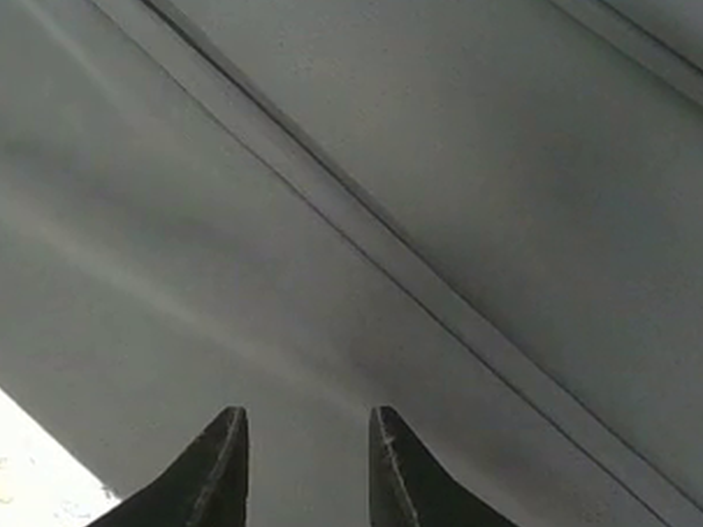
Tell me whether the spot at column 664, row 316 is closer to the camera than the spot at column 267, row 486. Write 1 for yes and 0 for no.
1
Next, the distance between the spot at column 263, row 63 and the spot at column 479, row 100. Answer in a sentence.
The segment joining the spot at column 263, row 63 and the spot at column 479, row 100 has a length of 4.5 cm.
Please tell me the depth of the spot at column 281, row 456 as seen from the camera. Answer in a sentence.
From the viewpoint of this photo, the spot at column 281, row 456 is 20.3 cm away.
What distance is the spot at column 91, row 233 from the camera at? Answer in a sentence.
The spot at column 91, row 233 appears at a camera distance of 20.6 cm.
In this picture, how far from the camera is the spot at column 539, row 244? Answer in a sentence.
The z-distance from the camera to the spot at column 539, row 244 is 18.0 cm.
